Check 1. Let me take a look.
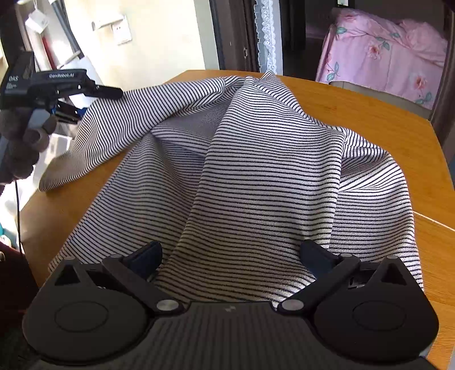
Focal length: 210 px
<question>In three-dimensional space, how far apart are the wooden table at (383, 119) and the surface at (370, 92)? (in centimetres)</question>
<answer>93.8 cm</answer>
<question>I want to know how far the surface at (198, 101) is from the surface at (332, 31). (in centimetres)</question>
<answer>110.5 cm</answer>
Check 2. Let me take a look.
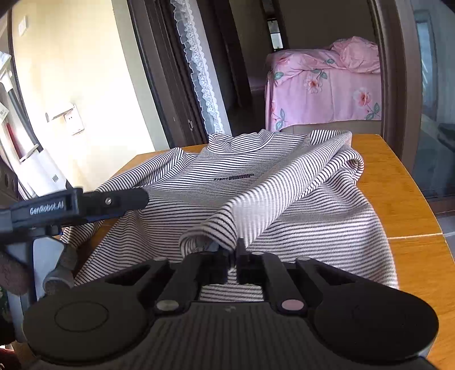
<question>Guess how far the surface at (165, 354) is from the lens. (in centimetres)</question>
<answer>3.7 cm</answer>
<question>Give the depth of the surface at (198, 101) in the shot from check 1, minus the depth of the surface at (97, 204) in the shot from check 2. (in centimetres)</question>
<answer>10.8 cm</answer>
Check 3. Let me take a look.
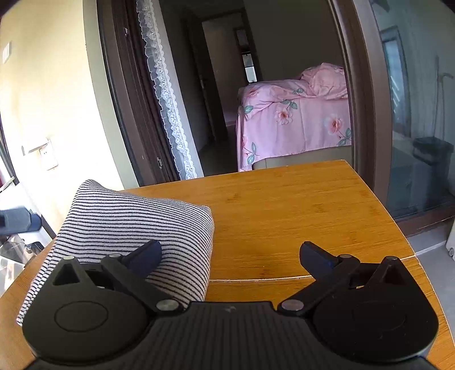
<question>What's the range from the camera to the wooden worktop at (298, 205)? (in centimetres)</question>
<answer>27.6 cm</answer>
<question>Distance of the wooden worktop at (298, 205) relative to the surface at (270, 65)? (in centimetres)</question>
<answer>323.5 cm</answer>
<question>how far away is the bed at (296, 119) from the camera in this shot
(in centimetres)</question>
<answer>111.7 cm</answer>
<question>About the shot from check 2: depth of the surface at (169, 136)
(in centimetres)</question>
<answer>72.2 cm</answer>
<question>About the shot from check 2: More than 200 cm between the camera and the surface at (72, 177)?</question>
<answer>nope</answer>
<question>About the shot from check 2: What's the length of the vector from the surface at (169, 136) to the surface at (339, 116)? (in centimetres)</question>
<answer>95.8 cm</answer>
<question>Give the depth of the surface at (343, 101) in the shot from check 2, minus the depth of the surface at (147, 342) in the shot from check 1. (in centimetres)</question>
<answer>97.3 cm</answer>
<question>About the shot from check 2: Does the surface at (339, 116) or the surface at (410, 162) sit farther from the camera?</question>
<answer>the surface at (339, 116)</answer>
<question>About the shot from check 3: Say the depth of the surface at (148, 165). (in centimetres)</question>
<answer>69.8 cm</answer>
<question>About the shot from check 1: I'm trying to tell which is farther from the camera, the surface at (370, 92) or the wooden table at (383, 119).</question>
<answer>the surface at (370, 92)</answer>
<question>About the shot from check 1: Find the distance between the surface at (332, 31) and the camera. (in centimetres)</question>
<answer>80.0 cm</answer>
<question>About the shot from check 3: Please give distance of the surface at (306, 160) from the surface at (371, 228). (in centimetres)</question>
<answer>109.9 cm</answer>
